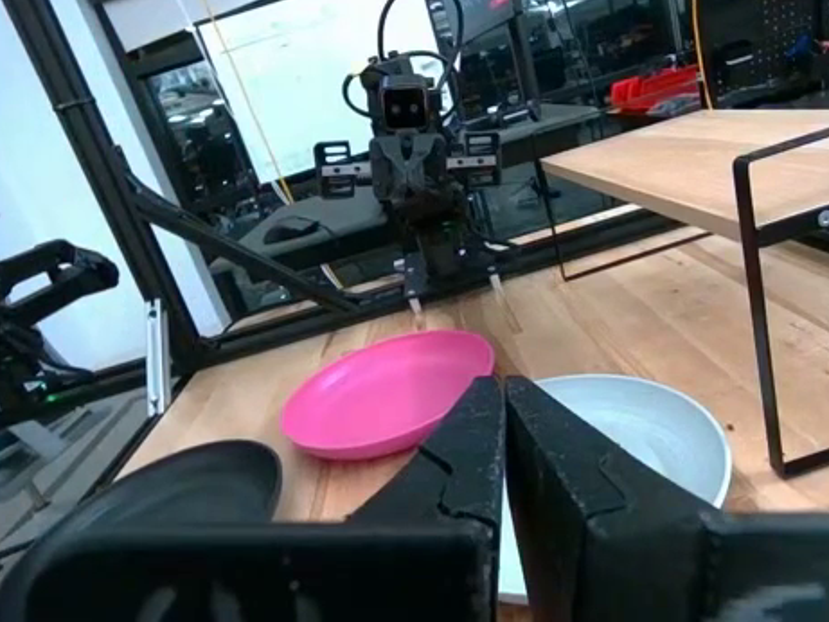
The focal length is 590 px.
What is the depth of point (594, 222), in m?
0.83
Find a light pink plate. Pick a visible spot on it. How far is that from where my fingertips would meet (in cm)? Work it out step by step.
Where the fingertips would meet: pixel (504, 398), depth ≈ 10.9 cm
Light pink plate: pixel (374, 399), depth ≈ 55.1 cm
Ahead = object depth − fingertip depth = 55.1 − 10.9 = 44.2 cm
Right of the fingertips ≈ -8.0 cm
Down from the fingertips ≈ 7.7 cm
Total distance = √(ahead² + right² + down²) = √(44.2² + (-8.0)² + 7.7²) = 45.6 cm
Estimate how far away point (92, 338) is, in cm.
304.4
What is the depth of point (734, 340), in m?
0.47
